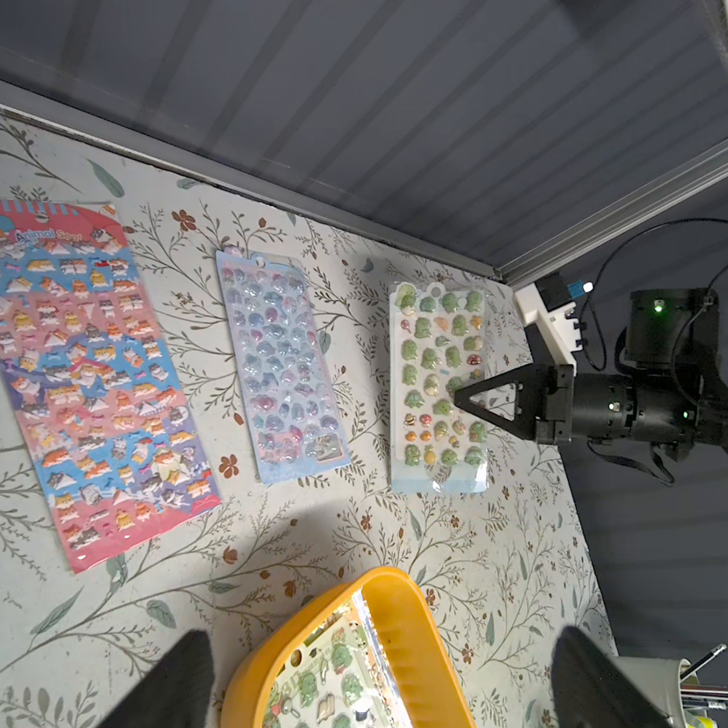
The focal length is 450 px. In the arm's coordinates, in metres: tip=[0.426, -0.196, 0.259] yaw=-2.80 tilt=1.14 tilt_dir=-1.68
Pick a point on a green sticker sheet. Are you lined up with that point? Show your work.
Green sticker sheet: at (439, 386)
Going straight down, the gripper lands at: (87, 651)
Error right in the image ≈ 0.233 m
Error up in the image ≈ 0.217 m
Image right, in the arm's axes = (cos(yaw), sin(yaw)) = (cos(-2.80), sin(-2.80)) = (-0.942, -0.335)
Image up, in the arm's axes = (-sin(yaw), cos(yaw)) = (0.335, -0.942)
Move = error right × image right + error up × image up = 0.233 × (-0.942, -0.335) + 0.217 × (0.335, -0.942) = (-0.147, -0.282) m
Target = tip + move = (0.426, -0.196) + (-0.147, -0.282) = (0.279, -0.478) m
Length of the move = √((-0.147)² + (-0.282)²) = 0.318 m
Lined up (within 0.02 m)? 0.318 ≥ 0.02, so no
